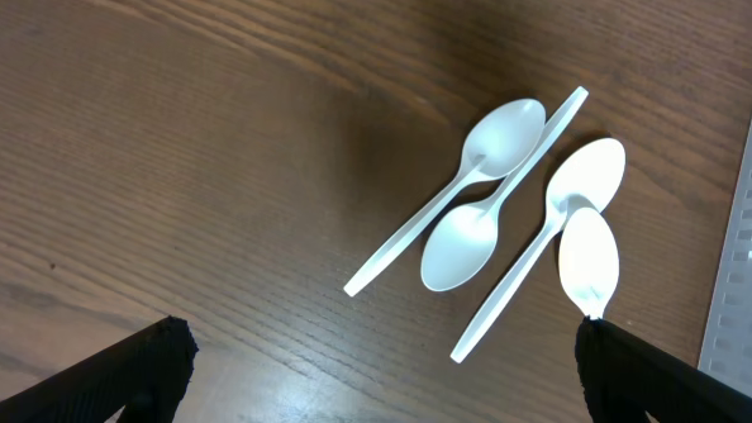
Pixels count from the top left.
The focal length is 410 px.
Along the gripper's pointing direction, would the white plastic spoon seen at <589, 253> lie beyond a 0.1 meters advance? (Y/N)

Y

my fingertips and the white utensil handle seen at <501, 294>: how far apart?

The gap from the gripper tips to the white utensil handle seen at <501, 294> is around 0.180 meters.

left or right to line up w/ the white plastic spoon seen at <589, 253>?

From the hand's current position, the white plastic spoon seen at <589, 253> is to the right.

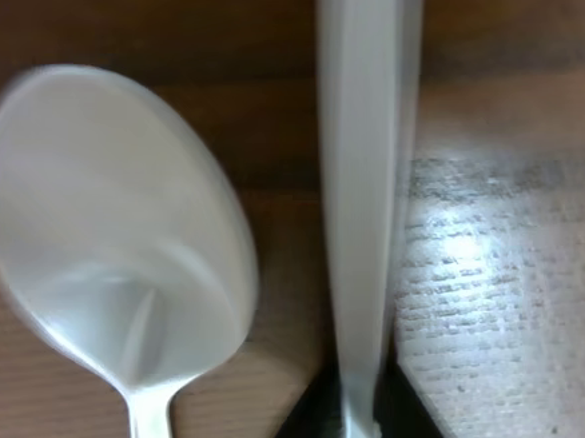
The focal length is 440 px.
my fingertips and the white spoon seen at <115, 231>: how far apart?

The gap from the gripper tips to the white spoon seen at <115, 231> is around 0.056 meters.

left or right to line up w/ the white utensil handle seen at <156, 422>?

From the hand's current position, the white utensil handle seen at <156, 422> is to the left.

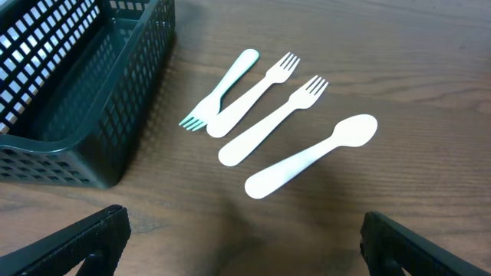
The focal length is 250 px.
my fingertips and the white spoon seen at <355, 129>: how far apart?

The gap from the gripper tips to the white spoon seen at <355, 129> is around 0.217 meters.

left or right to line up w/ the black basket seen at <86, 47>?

From the hand's current position, the black basket seen at <86, 47> is to the left.

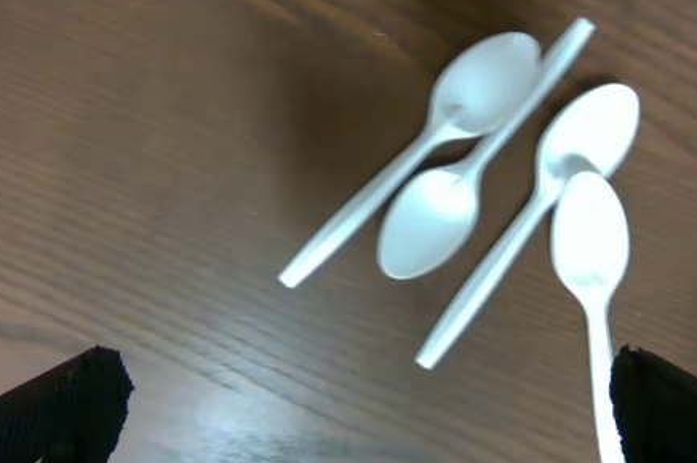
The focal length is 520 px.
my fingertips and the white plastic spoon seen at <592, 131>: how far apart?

The gap from the gripper tips to the white plastic spoon seen at <592, 131> is around 0.206 meters.

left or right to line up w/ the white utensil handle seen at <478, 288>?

From the hand's current position, the white utensil handle seen at <478, 288> is to the right.

